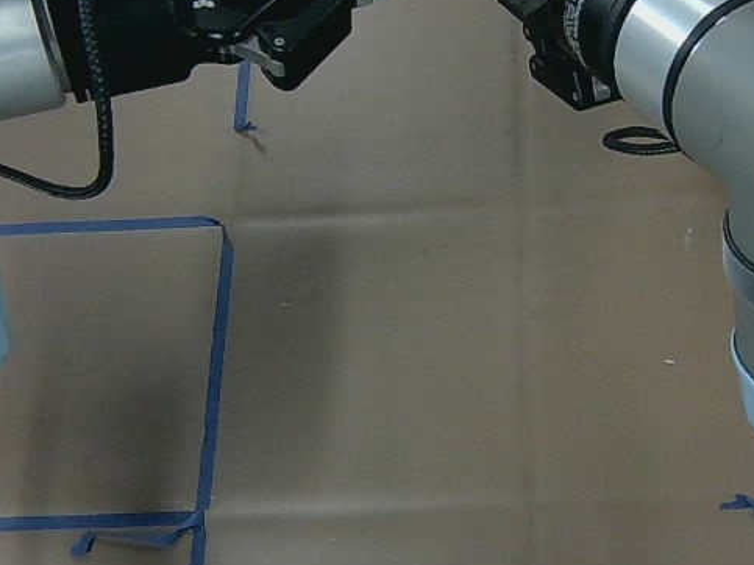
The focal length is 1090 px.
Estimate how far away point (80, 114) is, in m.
0.945
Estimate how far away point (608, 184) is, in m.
0.893
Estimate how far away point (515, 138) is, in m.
0.910
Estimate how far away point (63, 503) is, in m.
0.804
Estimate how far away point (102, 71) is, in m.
0.518
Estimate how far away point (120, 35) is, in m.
0.506
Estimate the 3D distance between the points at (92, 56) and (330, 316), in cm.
38.7
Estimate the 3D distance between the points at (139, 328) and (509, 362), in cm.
29.6
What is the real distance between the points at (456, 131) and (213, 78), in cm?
22.3
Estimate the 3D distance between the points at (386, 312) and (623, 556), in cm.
25.7
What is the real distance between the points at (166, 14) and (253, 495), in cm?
41.6
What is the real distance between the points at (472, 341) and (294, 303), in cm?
14.7
